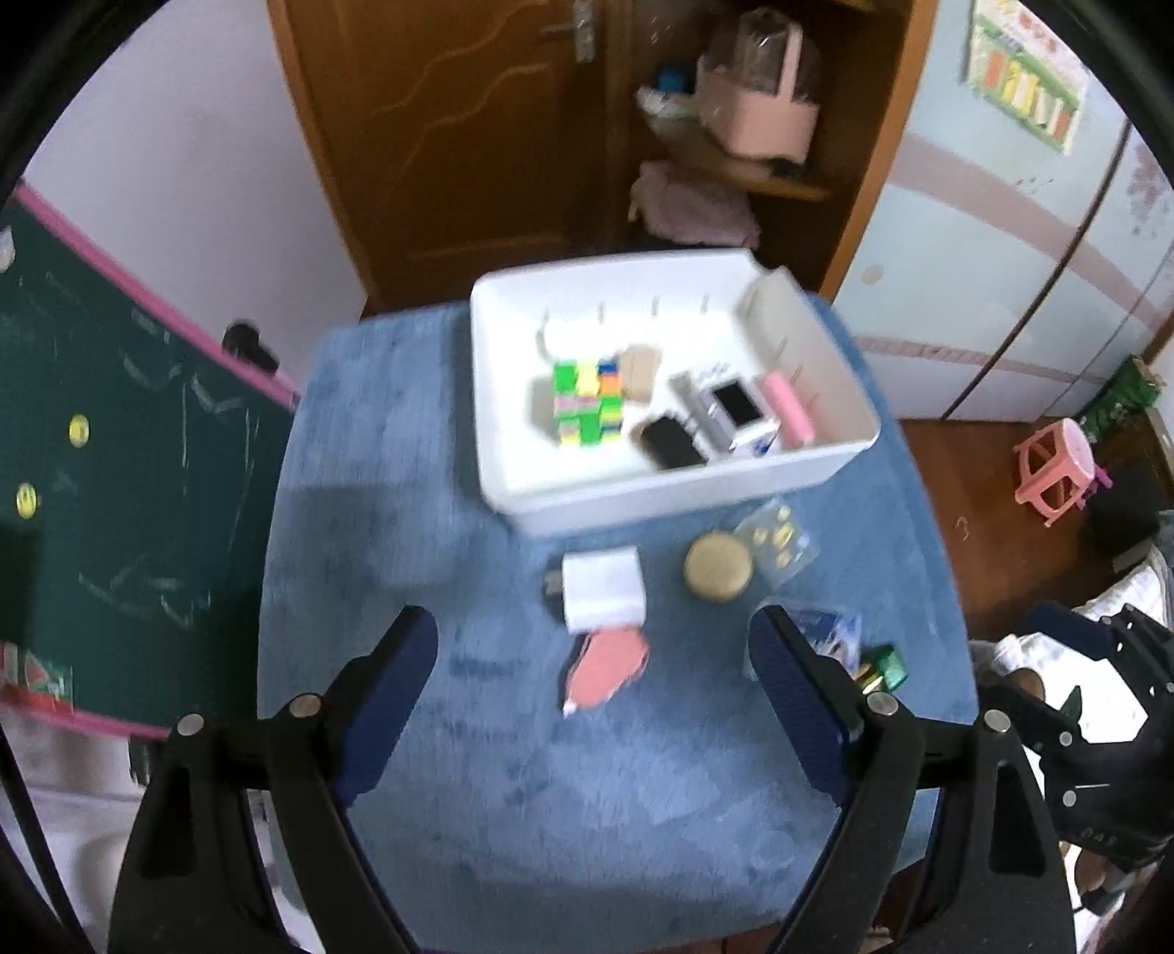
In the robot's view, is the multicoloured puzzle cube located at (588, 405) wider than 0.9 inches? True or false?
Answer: true
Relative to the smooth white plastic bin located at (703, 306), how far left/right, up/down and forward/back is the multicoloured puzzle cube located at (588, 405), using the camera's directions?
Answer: left by 5.0 inches / down by 5.3 inches / back by 4.2 inches
